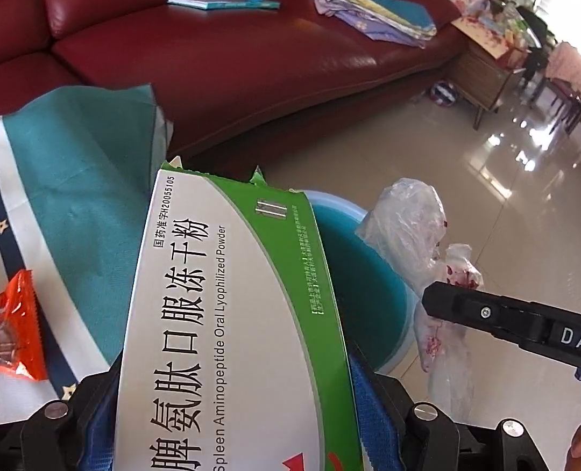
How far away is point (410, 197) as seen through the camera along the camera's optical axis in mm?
185

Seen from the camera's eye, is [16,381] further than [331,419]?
Yes

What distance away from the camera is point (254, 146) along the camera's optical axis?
0.727m

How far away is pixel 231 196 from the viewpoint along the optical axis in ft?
0.441

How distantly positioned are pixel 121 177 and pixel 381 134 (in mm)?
1191

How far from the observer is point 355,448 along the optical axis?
3.37 inches

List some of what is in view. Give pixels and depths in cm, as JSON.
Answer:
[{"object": "green-and-white medicine box", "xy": [227, 371], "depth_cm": 8.9}]

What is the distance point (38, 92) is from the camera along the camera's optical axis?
18.83 inches

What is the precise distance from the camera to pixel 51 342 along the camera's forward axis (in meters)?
0.187

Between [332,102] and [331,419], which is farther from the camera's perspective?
[332,102]

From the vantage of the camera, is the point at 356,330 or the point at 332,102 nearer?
the point at 356,330

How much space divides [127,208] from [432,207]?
243mm

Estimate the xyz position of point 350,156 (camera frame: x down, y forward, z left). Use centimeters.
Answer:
(-28.1, 114.7, -21.8)

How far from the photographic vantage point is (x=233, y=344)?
0.095 metres

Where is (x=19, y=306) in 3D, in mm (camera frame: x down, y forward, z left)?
(47, 170, 188)

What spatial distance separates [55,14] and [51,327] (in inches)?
35.50

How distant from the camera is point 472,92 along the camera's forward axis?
1.542 metres

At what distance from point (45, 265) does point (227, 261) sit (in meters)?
0.207
